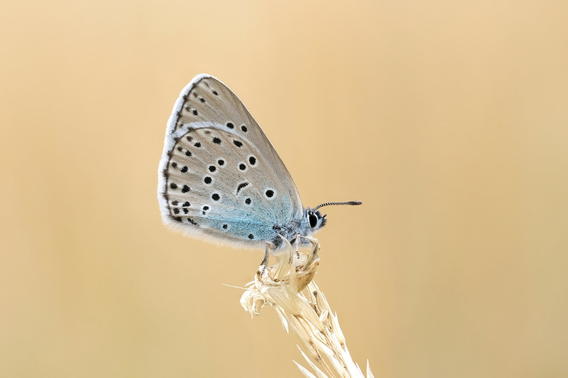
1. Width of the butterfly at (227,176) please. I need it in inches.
0.8
